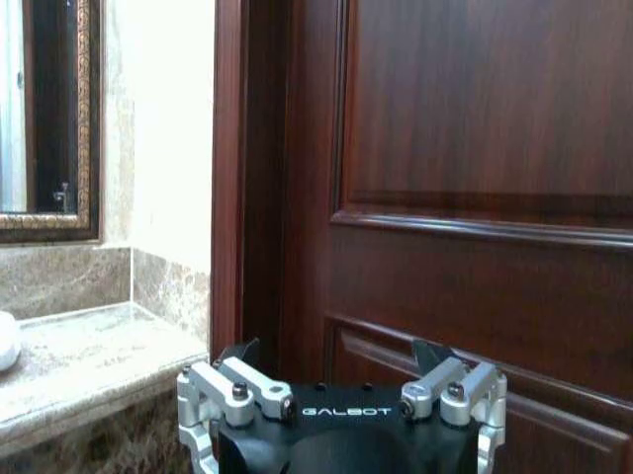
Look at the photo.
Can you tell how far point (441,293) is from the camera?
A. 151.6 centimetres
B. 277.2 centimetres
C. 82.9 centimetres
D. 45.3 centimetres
D. 45.3 centimetres

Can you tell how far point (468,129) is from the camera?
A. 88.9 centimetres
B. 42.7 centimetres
B. 42.7 centimetres

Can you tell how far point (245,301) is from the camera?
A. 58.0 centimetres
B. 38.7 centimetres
A. 58.0 centimetres

